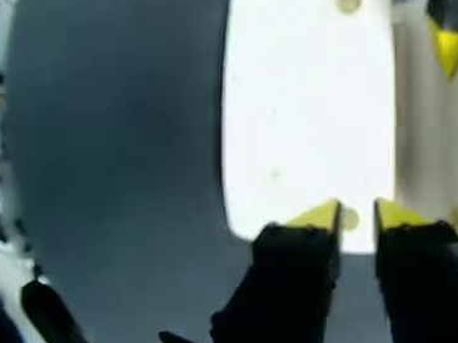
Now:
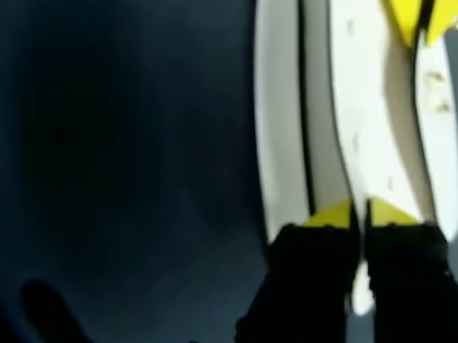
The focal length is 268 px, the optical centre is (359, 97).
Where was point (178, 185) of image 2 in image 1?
[176, 132]
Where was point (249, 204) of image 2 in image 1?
[212, 151]
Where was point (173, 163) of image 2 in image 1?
[175, 121]
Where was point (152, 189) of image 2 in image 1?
[162, 132]
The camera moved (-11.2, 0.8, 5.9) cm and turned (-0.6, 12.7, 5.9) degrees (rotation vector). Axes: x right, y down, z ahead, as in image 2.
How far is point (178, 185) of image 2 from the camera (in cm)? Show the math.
In image 1: (176, 132)
Lens distortion: too large to triangulate
Estimated depth ≈ 9.0 cm
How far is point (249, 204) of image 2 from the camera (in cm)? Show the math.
In image 1: (212, 151)
Lens distortion: too large to triangulate
Estimated depth ≈ 11.5 cm
